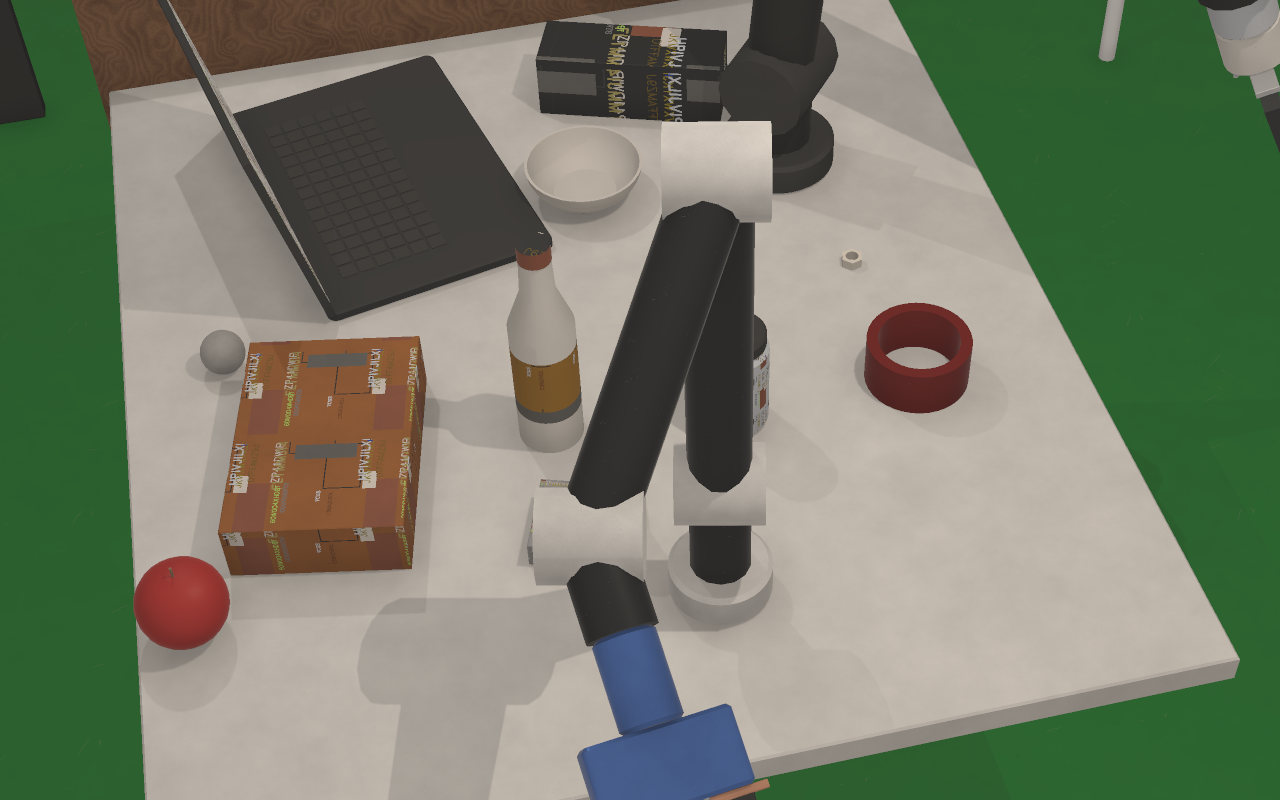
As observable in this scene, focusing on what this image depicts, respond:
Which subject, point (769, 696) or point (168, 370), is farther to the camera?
point (168, 370)

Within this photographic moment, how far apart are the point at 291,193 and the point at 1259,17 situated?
0.974m

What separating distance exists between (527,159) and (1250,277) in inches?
58.51

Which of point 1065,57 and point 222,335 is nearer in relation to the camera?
point 222,335

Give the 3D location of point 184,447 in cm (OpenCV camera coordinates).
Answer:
(-42.2, 4.4, 179.3)

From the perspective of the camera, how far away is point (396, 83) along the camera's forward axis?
2.139 metres

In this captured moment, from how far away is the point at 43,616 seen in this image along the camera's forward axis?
2.654 meters

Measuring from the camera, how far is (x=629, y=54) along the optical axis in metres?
2.058

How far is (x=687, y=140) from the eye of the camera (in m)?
1.284

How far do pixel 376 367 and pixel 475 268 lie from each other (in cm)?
20.5

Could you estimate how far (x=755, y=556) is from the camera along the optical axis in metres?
1.636

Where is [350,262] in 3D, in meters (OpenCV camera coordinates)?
(-0.290, -0.138, 1.941)

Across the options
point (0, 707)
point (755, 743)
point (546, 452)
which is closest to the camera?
point (755, 743)

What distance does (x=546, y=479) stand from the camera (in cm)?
171.6

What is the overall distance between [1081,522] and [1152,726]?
0.877 metres

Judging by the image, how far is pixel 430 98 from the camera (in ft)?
6.949

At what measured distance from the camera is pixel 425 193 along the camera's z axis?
2.009 metres

